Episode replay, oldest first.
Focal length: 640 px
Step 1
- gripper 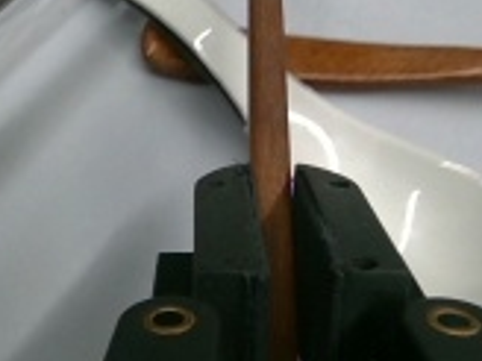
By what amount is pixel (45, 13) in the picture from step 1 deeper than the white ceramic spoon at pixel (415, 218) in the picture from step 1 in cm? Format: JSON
{"estimate_cm": 2.3}
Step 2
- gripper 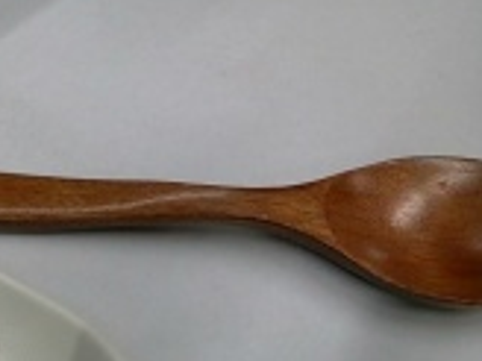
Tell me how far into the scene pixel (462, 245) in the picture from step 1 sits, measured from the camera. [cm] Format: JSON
{"estimate_cm": 13.3}
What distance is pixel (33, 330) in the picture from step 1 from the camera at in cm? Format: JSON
{"estimate_cm": 12.1}
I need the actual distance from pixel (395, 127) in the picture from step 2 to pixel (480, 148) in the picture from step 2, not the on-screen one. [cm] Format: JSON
{"estimate_cm": 2.5}
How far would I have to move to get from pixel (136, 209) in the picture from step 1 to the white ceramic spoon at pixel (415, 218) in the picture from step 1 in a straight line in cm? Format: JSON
{"estimate_cm": 6.0}
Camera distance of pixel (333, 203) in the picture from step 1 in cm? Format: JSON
{"estimate_cm": 9.2}
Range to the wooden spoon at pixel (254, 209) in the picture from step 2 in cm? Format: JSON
{"estimate_cm": 14.7}
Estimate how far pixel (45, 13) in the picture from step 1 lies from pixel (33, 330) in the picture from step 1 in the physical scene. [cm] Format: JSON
{"estimate_cm": 8.2}
